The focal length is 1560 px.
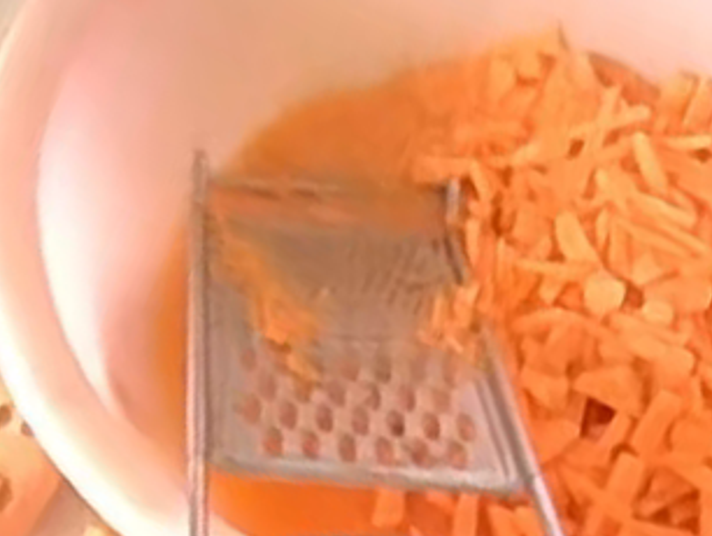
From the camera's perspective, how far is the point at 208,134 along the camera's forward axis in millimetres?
649

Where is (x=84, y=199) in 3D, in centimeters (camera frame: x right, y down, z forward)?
(-9.9, -2.5, 57.4)

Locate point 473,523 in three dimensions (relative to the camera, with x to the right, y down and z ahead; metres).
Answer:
(0.044, 0.095, 0.584)

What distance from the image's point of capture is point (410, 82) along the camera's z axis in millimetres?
700

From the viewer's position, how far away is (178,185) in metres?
0.634

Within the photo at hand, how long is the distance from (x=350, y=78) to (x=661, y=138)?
14.3cm

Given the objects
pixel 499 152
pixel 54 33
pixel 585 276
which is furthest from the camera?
pixel 499 152

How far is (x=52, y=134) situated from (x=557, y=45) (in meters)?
0.245

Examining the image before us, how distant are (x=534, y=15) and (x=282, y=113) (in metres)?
0.121

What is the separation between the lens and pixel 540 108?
0.675m

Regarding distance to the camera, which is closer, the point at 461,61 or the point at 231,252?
the point at 231,252

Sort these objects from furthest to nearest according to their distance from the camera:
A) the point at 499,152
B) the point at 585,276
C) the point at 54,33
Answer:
the point at 499,152 → the point at 585,276 → the point at 54,33

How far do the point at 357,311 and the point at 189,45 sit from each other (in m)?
0.135

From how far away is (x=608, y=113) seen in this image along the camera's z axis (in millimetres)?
660

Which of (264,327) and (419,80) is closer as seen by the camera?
(264,327)

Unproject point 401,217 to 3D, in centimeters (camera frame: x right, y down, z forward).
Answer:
(1.9, -2.1, 65.4)

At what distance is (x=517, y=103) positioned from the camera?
682 millimetres

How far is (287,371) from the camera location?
532 millimetres

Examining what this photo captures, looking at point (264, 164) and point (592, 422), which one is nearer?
point (592, 422)

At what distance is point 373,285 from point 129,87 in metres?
0.121

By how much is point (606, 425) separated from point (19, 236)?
0.754 ft

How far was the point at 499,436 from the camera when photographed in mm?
513

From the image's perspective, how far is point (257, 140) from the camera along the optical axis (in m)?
0.675
